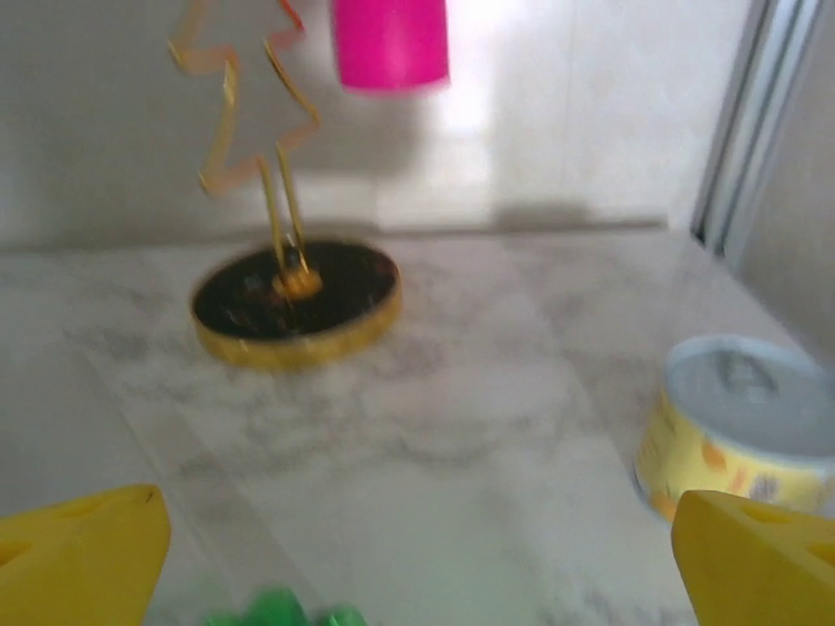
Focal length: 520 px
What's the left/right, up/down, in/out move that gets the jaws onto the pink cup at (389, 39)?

Left 22 mm, up 98 mm, forward 313 mm

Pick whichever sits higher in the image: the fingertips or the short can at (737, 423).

The short can at (737, 423)

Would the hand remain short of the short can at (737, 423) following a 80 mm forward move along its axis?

Yes

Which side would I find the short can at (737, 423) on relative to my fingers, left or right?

Right

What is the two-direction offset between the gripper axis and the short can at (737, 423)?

Right 126 mm, down 51 mm

